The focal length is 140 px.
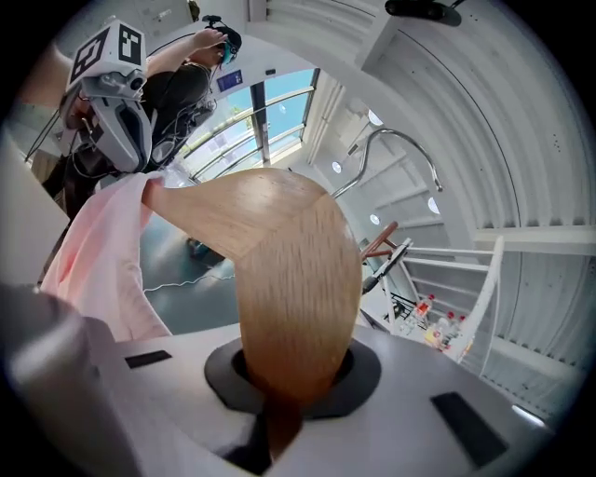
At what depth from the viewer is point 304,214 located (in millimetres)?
63

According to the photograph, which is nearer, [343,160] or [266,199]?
[266,199]

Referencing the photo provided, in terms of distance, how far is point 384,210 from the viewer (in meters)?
5.651

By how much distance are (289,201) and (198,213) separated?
4.7 centimetres

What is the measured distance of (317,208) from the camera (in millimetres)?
64

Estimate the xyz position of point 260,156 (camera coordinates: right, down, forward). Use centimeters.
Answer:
(-140.8, -319.0, 471.4)

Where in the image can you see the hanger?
(290, 279)

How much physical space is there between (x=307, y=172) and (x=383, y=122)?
5.652 metres

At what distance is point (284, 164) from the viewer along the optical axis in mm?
5645

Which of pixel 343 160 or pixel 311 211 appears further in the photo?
pixel 343 160

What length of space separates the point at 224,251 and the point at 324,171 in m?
7.258

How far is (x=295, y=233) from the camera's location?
61 millimetres

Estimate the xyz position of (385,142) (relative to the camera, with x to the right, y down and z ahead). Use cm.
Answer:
(272.0, -312.2, 343.2)

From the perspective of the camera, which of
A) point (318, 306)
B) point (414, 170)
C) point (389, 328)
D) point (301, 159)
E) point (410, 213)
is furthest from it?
point (301, 159)

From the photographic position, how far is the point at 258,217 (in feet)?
0.203

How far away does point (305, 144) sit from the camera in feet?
17.336

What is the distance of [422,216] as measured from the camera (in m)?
4.149
